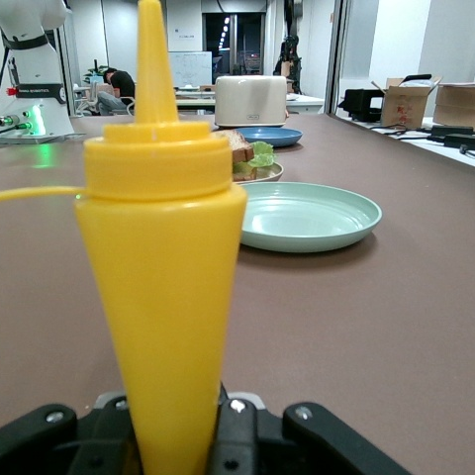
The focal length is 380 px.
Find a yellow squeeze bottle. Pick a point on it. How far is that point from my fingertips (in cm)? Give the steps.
Where the fingertips would meet: pixel (183, 378), depth ~ 16.4 cm
Yellow squeeze bottle: pixel (159, 210), depth ~ 8.1 cm
Forward = object depth - fingertip depth = 8.1 - 16.4 = -8.3 cm
Right of the fingertips ~ 0.0 cm
Down from the fingertips ~ -6.6 cm
Total distance = sqrt(forward**2 + right**2 + down**2) = sqrt((-8.3)**2 + 0.0**2 + (-6.6)**2) = 10.6 cm
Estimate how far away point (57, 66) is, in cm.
104.1
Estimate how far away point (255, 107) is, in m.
1.189
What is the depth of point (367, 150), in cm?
89.7
